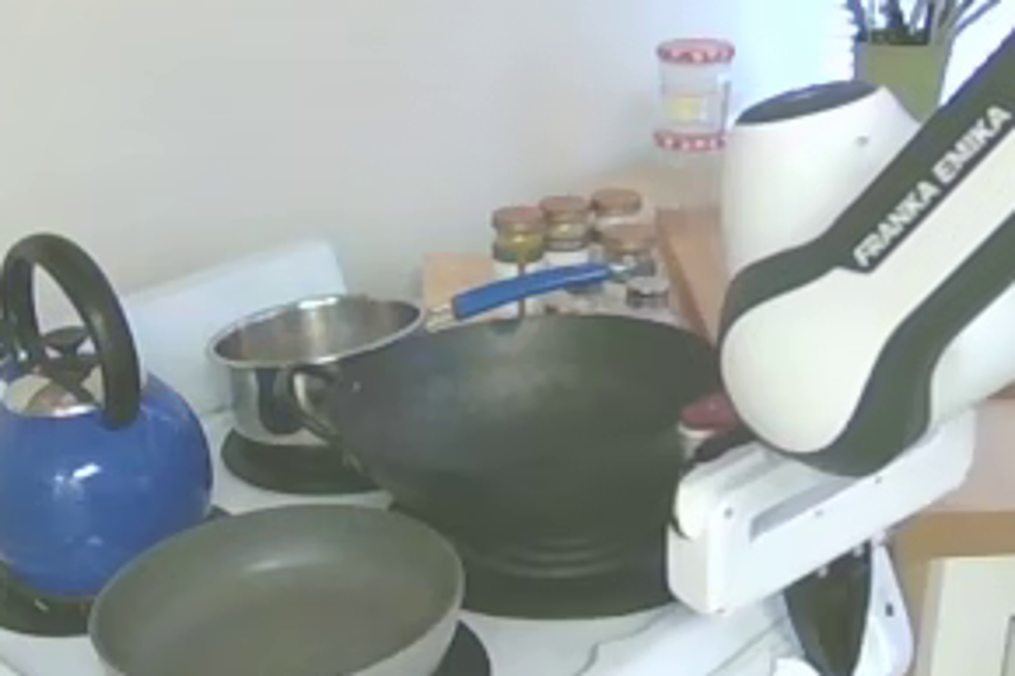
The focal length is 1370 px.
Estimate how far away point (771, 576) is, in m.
0.718
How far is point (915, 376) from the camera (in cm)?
52.3
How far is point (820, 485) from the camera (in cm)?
72.1
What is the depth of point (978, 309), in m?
0.500
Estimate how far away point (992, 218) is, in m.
0.476
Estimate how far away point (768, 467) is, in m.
0.697
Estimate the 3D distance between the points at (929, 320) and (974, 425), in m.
0.287
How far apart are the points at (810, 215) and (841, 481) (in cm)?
16.5
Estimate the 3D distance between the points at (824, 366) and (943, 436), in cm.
25.8
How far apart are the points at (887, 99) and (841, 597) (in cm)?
28.4
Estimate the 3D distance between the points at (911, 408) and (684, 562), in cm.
20.2
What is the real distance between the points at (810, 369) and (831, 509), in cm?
20.9
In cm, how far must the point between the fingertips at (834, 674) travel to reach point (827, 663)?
2.0
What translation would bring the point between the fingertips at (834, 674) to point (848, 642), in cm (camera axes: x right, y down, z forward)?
0.1, -2.2, -2.0
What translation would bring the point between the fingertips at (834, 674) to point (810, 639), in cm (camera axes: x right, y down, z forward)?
-1.8, -2.3, -1.2
